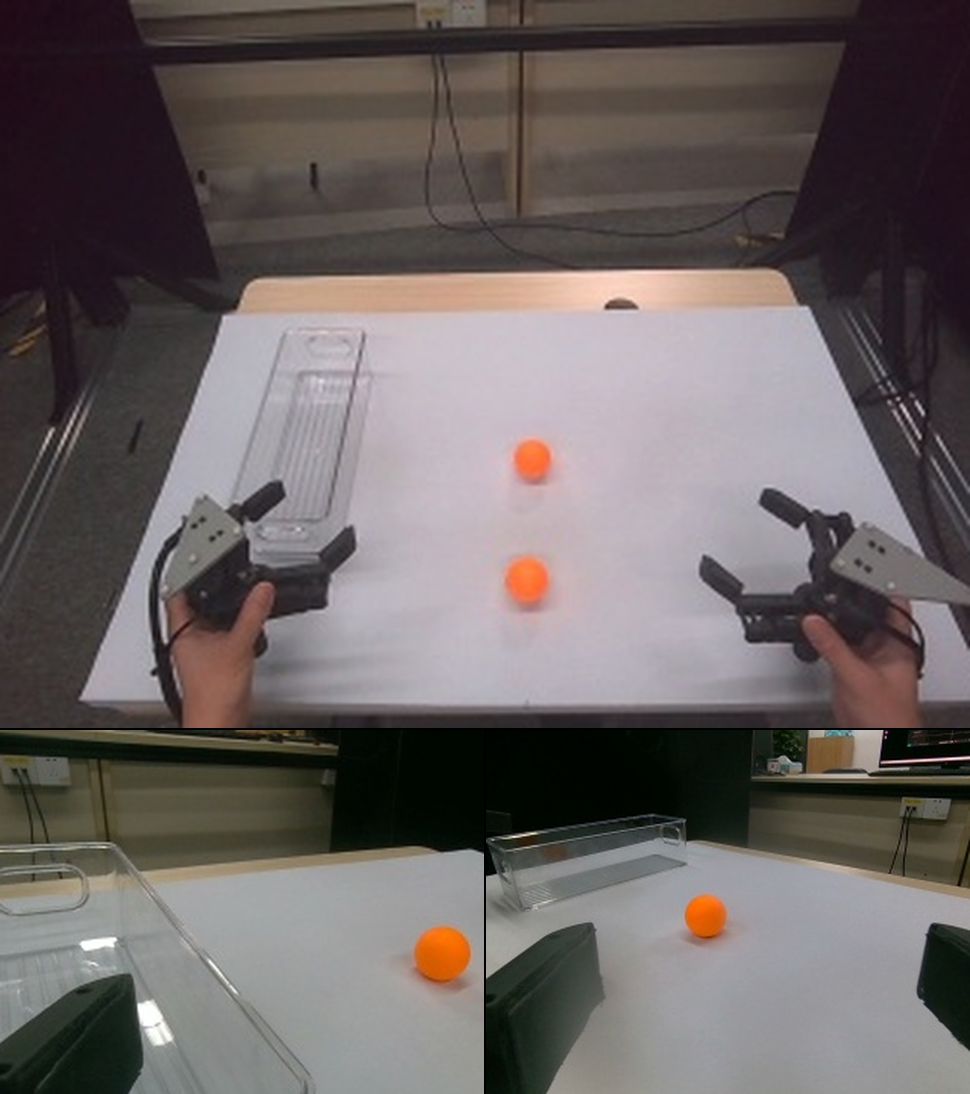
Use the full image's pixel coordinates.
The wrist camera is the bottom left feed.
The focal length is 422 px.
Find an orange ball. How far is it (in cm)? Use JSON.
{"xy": [442, 953], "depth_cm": 29.8}
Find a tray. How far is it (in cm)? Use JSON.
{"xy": [175, 1066], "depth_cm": 21.6}
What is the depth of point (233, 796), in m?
1.59
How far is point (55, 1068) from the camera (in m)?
0.06
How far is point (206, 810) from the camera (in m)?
1.56
